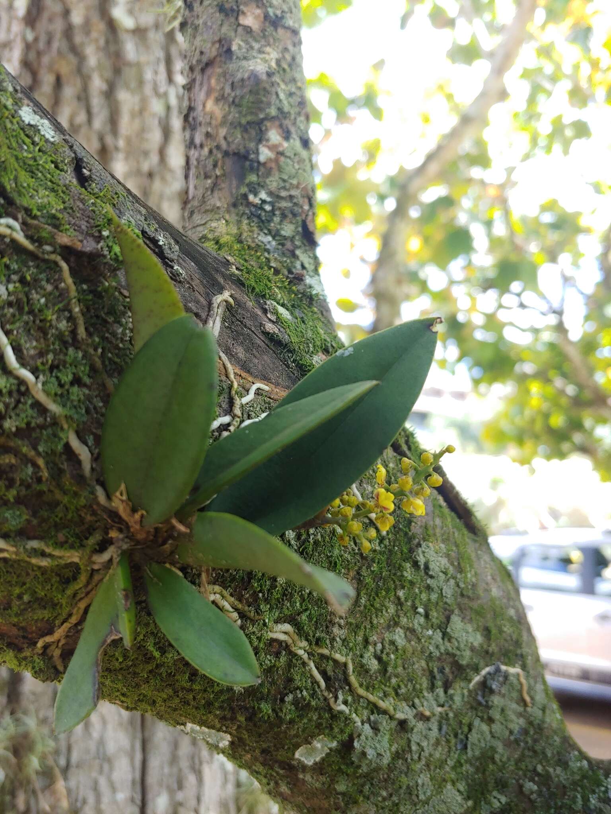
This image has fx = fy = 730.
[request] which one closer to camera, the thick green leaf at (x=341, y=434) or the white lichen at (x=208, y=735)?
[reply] the thick green leaf
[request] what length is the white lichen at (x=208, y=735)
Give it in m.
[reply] around 0.018m
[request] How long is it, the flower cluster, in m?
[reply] around 0.044m
